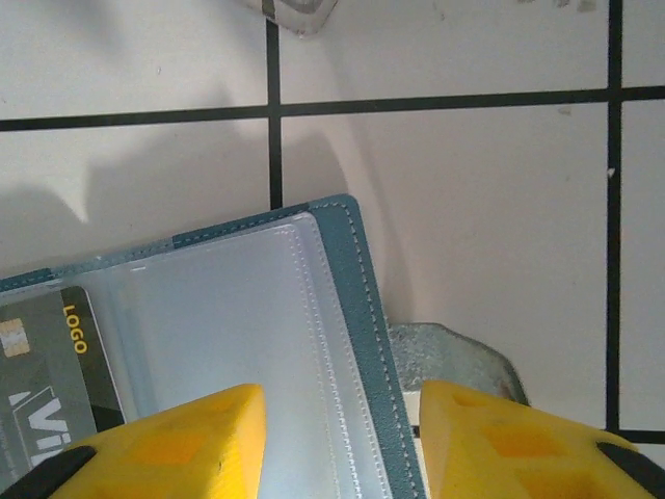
Operator: Does pixel [506, 137] fall at a range of less than 8 cm from the camera? True or false?
Robot: false
Operator: Report the point-to-point distance between pixel [524, 440] and pixel [512, 384]. Measure in cm.
Robot: 5.8 cm
Operator: what depth is pixel [288, 286] at
Measure in cm.
Robot: 12.7 cm
Operator: From the camera, how far is pixel [484, 54], in cm?
Robot: 12.0 cm
Operator: Which is farther away in this picture, pixel [524, 440] or pixel [449, 334]?
Robot: pixel [449, 334]
Operator: From the camera, how far is pixel [628, 104], in cm?
Robot: 11.7 cm
Operator: How far away does pixel [512, 384] sit from the point where this was shot, in cm?
Robot: 12.3 cm
